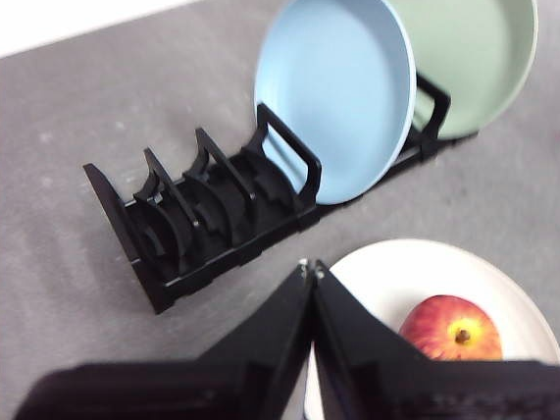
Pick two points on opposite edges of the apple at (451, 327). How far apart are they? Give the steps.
Physical size ~ 6.5 cm
Edge pixels: (400, 327), (495, 327)
Size in pixels = 495 - 400 = 95 px
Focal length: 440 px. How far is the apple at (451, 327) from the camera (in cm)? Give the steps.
Depth = focal length * physical size / size in pixels = 440 * 6.5 / 95 = 30.1 cm
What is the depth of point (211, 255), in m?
0.397
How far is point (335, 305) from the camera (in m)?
0.100
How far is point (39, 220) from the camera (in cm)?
44.4
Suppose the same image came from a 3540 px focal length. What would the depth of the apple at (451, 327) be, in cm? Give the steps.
Depth = focal length * physical size / size in pixels = 3540 * 6.5 / 95 = 242.2 cm
